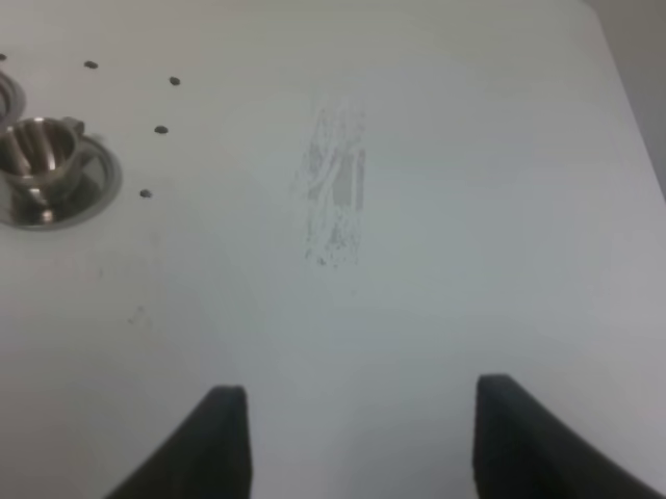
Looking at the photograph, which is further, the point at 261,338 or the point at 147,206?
the point at 147,206

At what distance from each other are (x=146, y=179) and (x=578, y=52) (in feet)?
1.32

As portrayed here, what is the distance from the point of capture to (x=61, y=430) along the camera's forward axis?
329 millimetres

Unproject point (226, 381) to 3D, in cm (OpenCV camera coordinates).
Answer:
(-5.9, 7.1, 35.2)

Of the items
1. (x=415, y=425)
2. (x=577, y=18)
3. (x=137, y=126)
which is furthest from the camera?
(x=577, y=18)

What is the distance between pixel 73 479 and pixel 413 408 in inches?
7.06

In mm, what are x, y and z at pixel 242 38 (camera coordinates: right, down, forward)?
(-77, -189, 555)

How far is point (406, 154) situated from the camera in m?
0.48

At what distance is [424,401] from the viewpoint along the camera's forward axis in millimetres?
353

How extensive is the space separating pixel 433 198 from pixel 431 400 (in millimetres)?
158

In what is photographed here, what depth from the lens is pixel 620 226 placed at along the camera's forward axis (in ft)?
1.47

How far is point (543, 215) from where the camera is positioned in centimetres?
44.7

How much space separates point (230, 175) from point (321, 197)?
0.07m

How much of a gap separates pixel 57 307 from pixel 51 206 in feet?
0.25

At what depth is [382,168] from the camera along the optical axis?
465mm

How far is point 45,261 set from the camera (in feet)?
1.29

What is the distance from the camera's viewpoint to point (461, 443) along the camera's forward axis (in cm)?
33.9

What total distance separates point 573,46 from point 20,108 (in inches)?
18.75

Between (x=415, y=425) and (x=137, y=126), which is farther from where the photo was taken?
(x=137, y=126)

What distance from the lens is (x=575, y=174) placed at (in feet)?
1.56

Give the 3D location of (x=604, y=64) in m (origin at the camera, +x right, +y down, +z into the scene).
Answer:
(0.245, -0.169, 0.568)

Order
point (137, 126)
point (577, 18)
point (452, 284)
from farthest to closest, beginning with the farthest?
point (577, 18)
point (137, 126)
point (452, 284)

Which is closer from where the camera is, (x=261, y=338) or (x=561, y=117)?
(x=261, y=338)
